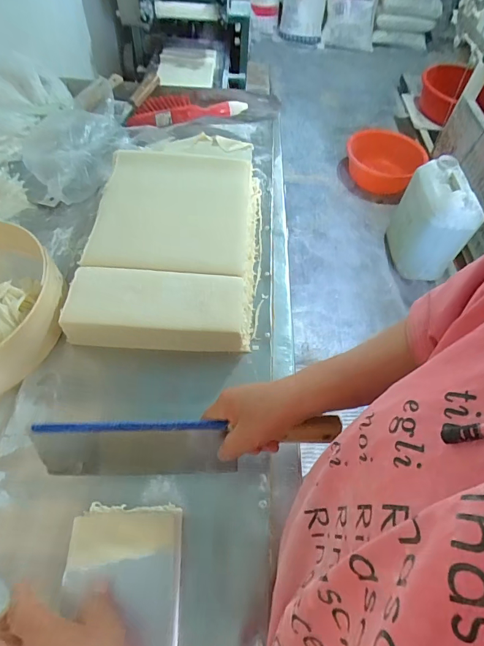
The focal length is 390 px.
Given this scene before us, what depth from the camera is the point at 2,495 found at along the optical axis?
1.508ft

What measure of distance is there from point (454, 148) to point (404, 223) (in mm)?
396

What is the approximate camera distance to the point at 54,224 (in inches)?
28.91

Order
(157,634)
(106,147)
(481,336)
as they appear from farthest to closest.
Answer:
(106,147) → (157,634) → (481,336)

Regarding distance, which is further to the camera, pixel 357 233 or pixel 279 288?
pixel 357 233

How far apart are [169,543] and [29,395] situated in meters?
0.278

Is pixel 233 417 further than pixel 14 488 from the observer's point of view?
No

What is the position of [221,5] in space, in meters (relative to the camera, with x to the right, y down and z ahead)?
(-0.087, -1.342, 1.640)

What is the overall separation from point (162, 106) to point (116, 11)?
1.145 meters

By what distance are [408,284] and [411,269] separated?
72mm

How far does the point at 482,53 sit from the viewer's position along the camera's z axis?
5.521 ft

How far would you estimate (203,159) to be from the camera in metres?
0.722

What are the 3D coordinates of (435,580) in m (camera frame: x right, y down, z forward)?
(0.077, 0.103, 0.155)

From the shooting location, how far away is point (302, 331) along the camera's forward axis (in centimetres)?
152.6

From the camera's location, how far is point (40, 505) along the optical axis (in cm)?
45.6

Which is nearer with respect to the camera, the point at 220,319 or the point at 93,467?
the point at 93,467

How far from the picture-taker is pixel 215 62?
71.64 inches

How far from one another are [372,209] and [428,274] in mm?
485

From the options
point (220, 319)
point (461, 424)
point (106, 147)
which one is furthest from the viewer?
point (106, 147)

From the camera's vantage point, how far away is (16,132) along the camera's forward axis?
829mm

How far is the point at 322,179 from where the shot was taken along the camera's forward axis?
198.0cm

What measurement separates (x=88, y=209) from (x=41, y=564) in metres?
0.588

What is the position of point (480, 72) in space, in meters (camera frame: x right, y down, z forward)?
(1.010, -1.065, 1.648)
